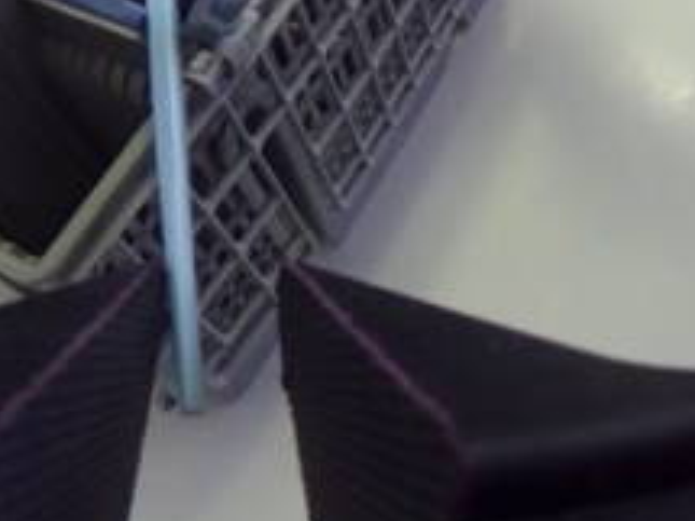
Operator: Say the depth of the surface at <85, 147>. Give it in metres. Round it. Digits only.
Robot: 0.21
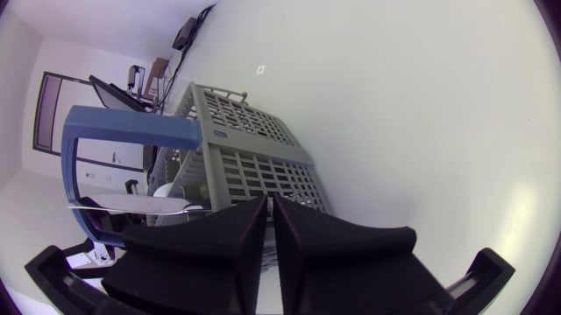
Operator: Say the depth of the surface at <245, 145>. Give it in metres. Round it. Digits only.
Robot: 0.13
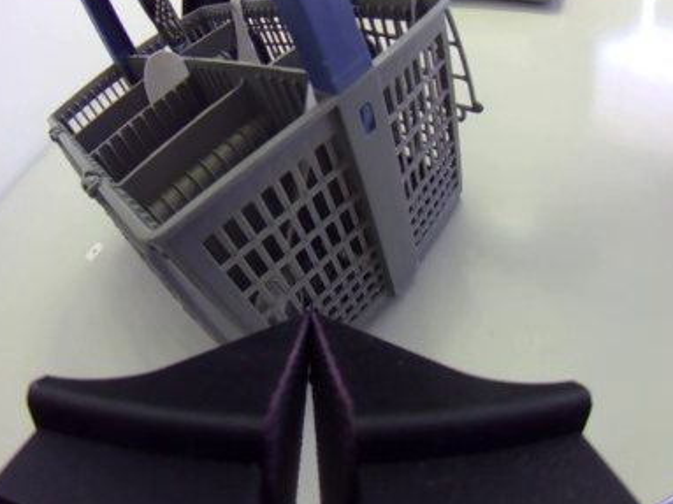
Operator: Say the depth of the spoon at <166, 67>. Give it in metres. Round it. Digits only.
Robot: 0.20
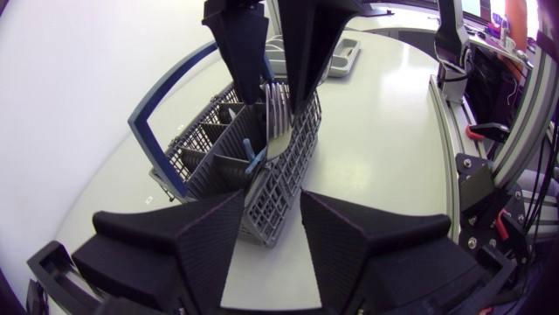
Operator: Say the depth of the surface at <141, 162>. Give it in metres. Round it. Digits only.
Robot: 0.45
